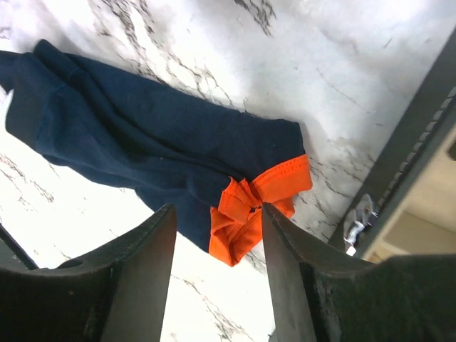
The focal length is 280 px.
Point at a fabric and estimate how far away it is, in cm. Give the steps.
Location: (127, 131)
Edges: (9, 111), (292, 203)
Apparent size = sqrt((292 - 9)^2 + (203 - 111)^2) = 298 px
True size ≈ 20.7 cm
Depth = focal length * true size / apparent size = 280 * 20.7 / 298 = 19.4 cm
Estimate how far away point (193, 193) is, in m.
0.175
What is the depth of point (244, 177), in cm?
17.1
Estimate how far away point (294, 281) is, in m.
0.069
